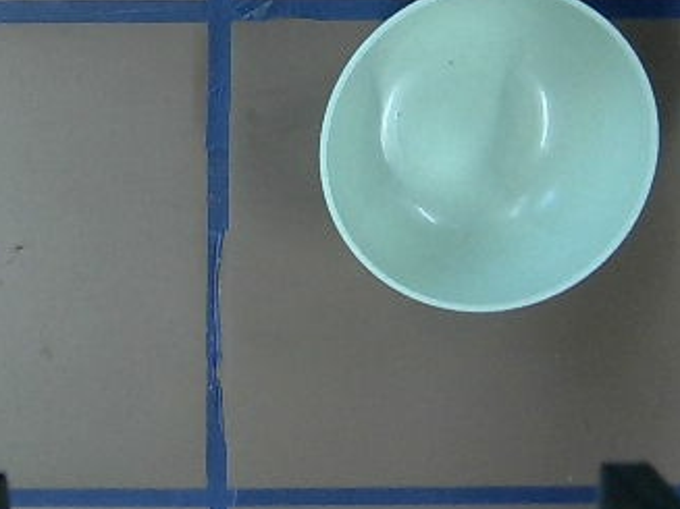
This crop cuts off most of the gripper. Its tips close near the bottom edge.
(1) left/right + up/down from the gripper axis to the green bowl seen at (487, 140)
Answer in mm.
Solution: Right by 102 millimeters, up by 31 millimeters.
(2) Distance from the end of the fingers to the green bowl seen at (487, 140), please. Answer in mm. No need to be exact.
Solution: 297 millimeters.
